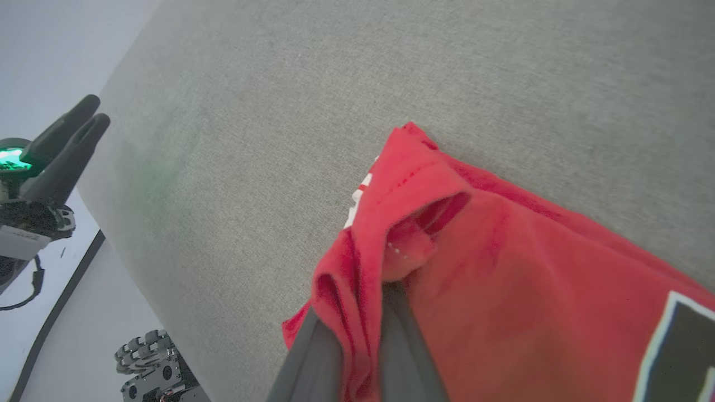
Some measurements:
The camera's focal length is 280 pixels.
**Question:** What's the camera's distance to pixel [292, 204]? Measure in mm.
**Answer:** 210mm.

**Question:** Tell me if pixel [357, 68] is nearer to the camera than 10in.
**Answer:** Yes.

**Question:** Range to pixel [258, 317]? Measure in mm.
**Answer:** 207mm.

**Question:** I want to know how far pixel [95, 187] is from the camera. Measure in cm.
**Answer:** 35.5cm.

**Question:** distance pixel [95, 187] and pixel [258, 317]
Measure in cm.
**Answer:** 32.9cm.

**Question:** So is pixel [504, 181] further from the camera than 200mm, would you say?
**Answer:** No.

